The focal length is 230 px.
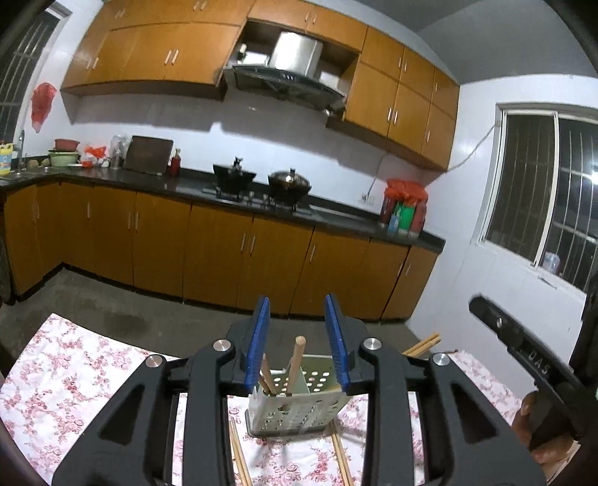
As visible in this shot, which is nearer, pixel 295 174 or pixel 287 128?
pixel 295 174

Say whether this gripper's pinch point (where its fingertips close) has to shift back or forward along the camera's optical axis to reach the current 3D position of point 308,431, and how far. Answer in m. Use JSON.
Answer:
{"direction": "forward", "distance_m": 0.153}

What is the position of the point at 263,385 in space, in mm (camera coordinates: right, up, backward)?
(-36, -146, -201)

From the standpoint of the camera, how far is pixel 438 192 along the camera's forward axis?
186.9 cm

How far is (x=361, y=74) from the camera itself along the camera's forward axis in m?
1.351

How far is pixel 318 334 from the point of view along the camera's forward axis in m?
1.567

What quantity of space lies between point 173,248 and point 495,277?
219.5 cm

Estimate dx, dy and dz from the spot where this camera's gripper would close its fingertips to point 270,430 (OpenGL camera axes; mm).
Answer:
(-42, -245, -127)

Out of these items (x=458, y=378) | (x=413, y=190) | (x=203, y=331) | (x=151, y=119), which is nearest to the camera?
(x=458, y=378)

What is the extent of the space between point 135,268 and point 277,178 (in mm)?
1162

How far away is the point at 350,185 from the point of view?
199.9cm

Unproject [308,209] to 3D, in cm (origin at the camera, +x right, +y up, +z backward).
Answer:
(7.8, 24.7, -170.6)

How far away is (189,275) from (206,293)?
17.0cm

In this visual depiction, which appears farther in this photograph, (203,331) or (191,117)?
(191,117)

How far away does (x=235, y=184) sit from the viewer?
144.6 centimetres

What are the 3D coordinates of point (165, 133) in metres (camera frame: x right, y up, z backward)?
(-1.098, 0.905, -1.524)

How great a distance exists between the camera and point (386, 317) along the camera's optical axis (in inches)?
72.75

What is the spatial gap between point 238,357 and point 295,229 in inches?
53.11

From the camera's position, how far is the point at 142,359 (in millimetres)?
313

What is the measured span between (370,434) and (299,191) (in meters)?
1.558

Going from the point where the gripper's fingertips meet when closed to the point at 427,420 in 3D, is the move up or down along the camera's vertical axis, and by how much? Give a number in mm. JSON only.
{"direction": "down", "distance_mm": 25}

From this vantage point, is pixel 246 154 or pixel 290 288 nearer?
pixel 290 288

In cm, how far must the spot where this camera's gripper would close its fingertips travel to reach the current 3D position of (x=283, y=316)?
161.2

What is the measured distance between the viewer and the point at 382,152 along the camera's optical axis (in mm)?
1965

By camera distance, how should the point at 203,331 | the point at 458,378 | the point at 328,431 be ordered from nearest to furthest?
the point at 458,378 < the point at 328,431 < the point at 203,331

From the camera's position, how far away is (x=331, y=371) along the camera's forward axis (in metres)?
0.296

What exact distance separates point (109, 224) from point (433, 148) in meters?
2.579
